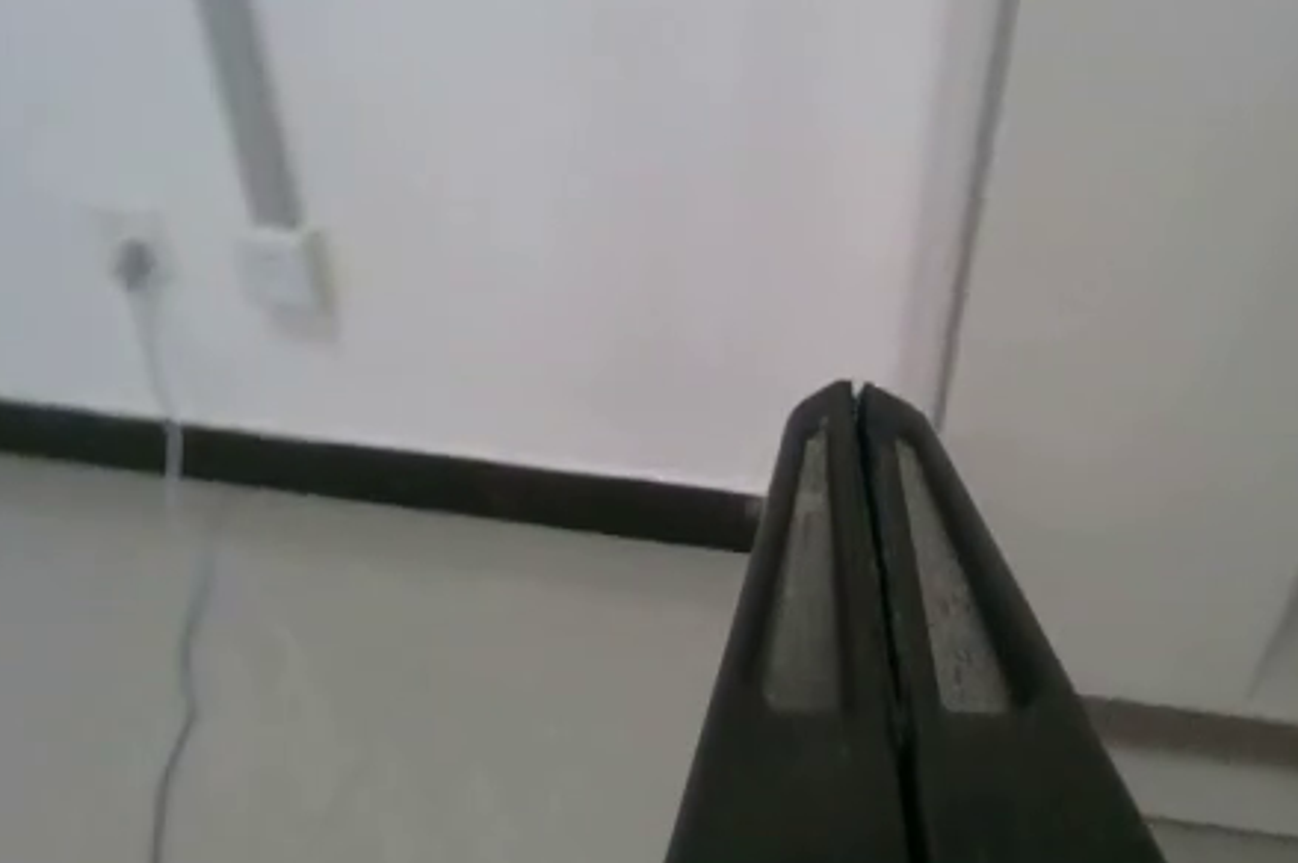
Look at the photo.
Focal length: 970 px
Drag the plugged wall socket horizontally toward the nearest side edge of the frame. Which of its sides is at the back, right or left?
right
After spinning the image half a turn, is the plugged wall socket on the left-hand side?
no
